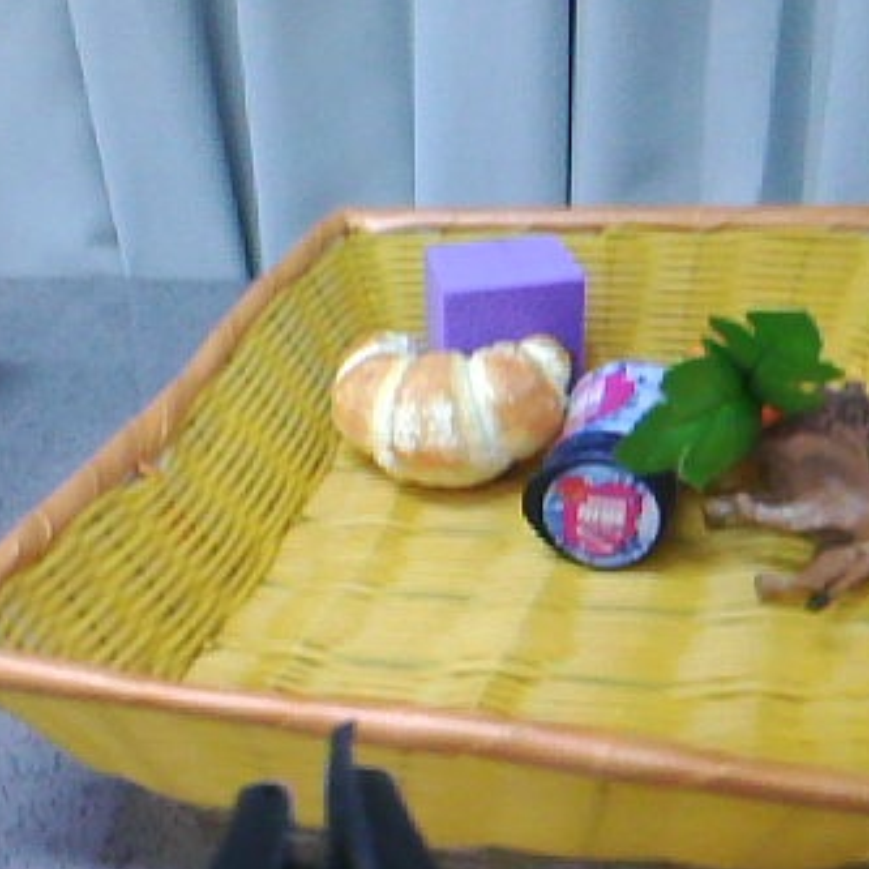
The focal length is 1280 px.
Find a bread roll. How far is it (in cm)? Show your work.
Position in the image: (444, 418)
Edges: (332, 408), (562, 412)
Span in pixels = sqrt((562 - 332)^2 + (412 - 408)^2) = 230 px
True span: about 9.2 cm
Distance = focal length * true span / span in pixels = 1280 * 9.2 / 230 = 51.2 cm
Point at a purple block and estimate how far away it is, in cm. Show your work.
Position in the image: (497, 288)
Edges: (429, 305), (583, 305)
Span in pixels = 583 - 429 = 154 px
True span: about 6.3 cm
Distance = focal length * true span / span in pixels = 1280 * 6.3 / 154 = 52.4 cm
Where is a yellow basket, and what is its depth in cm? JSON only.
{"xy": [230, 588], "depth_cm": 46.1}
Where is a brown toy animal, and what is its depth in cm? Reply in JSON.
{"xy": [815, 457], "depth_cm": 44.9}
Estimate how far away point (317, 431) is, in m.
0.55
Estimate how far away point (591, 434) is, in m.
0.45
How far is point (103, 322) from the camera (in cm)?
75.8
